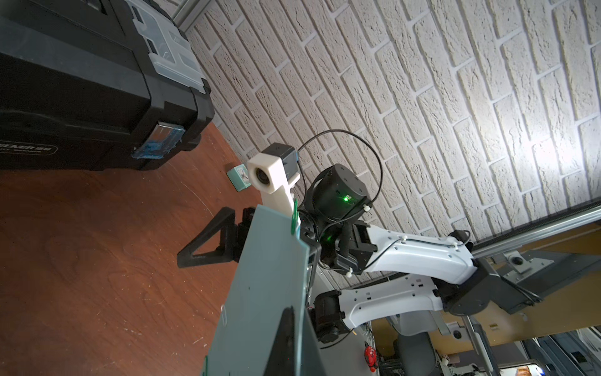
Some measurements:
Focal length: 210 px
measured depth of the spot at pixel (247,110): 65.7cm
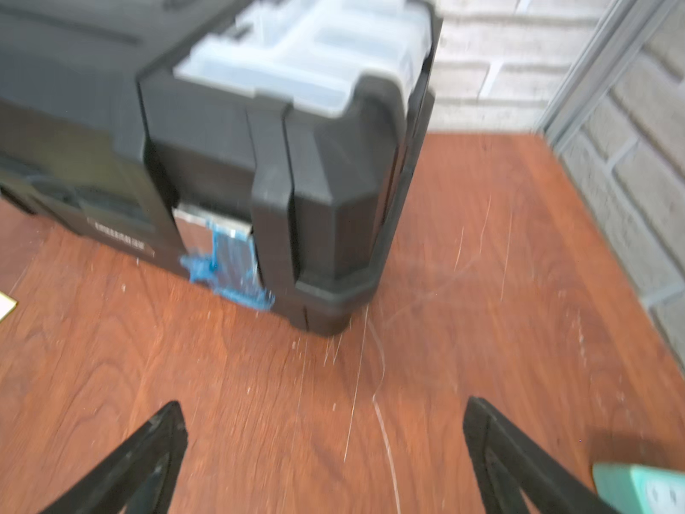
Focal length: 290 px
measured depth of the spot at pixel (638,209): 29.8cm
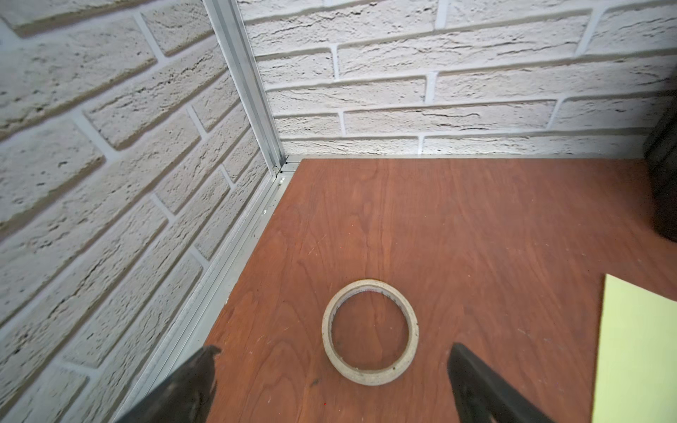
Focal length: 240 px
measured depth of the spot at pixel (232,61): 35.6cm
